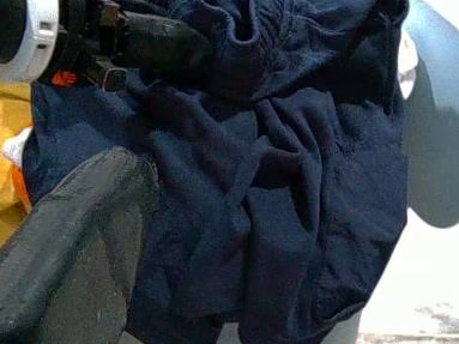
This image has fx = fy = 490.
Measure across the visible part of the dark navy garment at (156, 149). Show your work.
Real span: about 24.6 cm
Opposite edges: (25, 149), (400, 151)
Span in the image = sqrt((400 - 25)^2 + (151 - 149)^2) = 375 px
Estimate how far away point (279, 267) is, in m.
0.275
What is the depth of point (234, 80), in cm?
29.5
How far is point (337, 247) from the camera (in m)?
0.298
